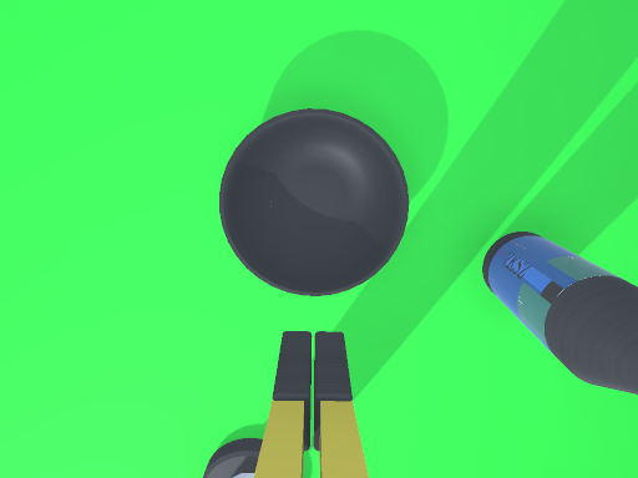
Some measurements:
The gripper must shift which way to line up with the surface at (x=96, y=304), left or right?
Left, no doubt.
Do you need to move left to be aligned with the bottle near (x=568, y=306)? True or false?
False.
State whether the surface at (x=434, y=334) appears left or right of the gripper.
Going by the photo, right.
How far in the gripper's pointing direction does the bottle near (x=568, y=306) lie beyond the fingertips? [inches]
Close to 5.2 inches.
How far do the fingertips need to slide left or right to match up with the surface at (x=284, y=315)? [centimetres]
Maybe 2.6 centimetres to the left.
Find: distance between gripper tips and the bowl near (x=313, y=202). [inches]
My estimate: 10.1 inches.
